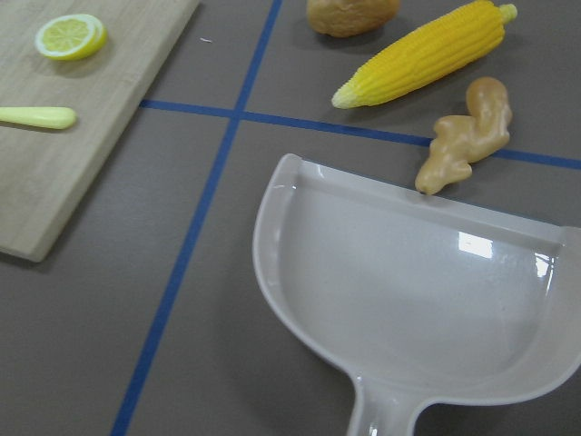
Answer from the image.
pixel 424,125 vs pixel 279,330 nearer - Pixel 279,330.
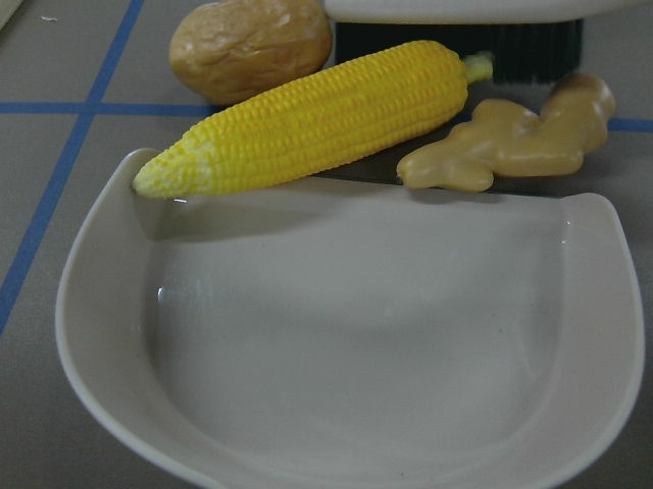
pixel 264,451 vs pixel 483,241 nearer - Pixel 264,451.
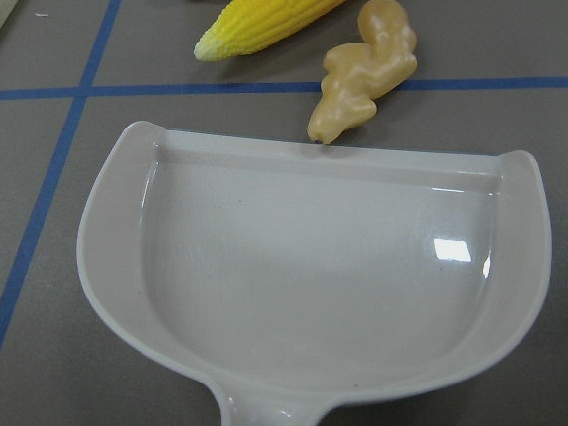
pixel 482,298 vs pixel 309,13 nearer - Pixel 482,298.
